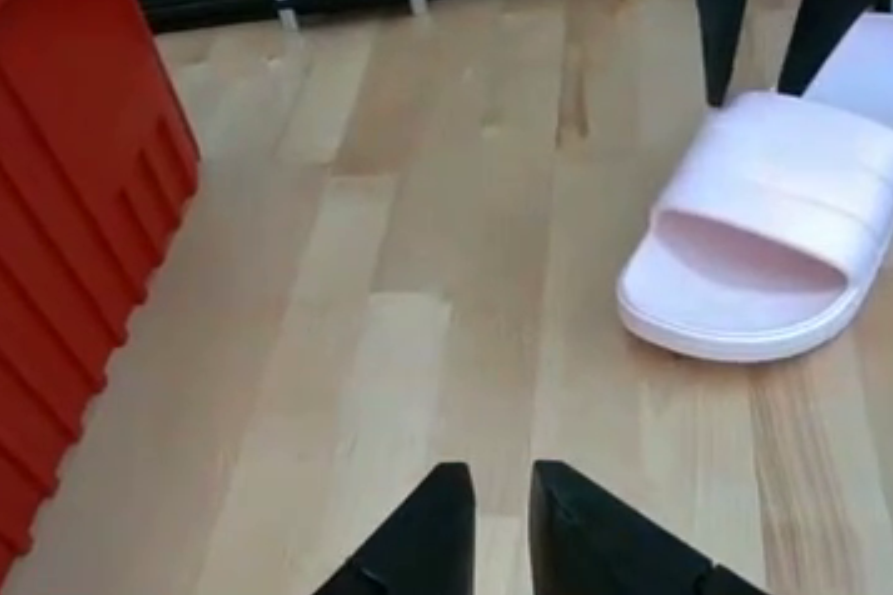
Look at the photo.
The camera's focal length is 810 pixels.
<question>What do the fingertips have to move, sideways, up/down and forward/back, to reach the wide strap at (794, 171)? I need it in millimeters. Roughly is fine.</question>
<answer>right: 159mm, then up: 15mm, then forward: 263mm</answer>
<question>From the jaws, how far left or right is the pink slide at (774, 218)? I need it in millimeters. Roughly is fine.</question>
<answer>right: 148mm</answer>
<question>In gripper-forward terms, how far away is the pink slide at (774, 218) from the tips? I need it in millimeters. Roughly is fine.</question>
<answer>approx. 251mm</answer>
